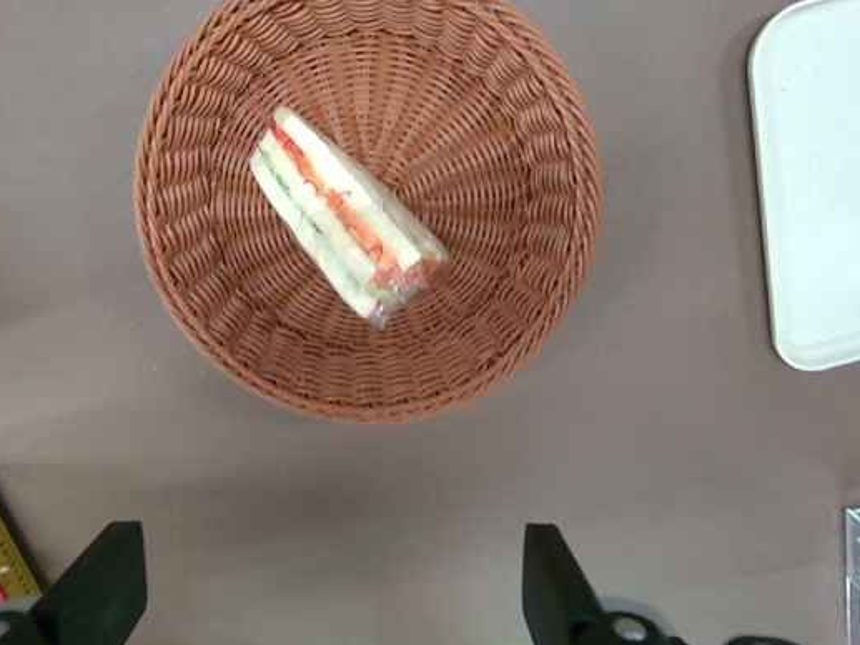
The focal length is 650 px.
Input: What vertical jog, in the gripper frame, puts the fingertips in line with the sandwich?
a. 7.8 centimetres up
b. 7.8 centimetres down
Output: a.
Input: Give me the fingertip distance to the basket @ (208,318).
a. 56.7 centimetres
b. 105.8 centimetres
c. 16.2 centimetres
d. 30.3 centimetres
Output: d.
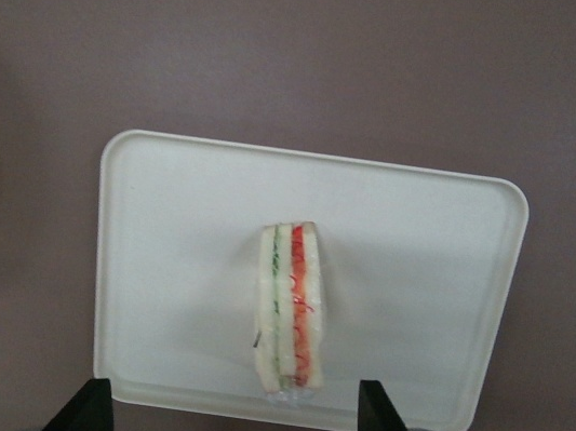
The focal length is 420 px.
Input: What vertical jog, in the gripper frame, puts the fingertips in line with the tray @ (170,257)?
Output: 0.7 centimetres up.
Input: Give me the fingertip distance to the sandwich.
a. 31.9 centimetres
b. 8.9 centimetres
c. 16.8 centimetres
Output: c.
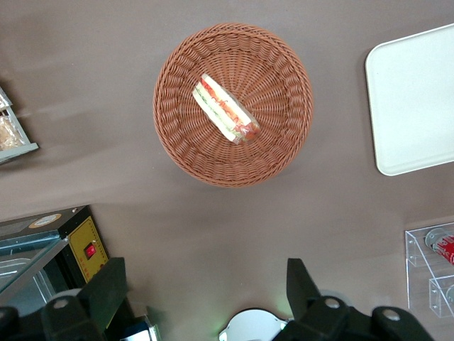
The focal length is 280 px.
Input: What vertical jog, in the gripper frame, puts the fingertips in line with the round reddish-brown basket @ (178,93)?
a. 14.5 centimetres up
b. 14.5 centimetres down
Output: a.
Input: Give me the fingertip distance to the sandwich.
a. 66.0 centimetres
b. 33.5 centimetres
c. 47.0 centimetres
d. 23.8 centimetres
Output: b.
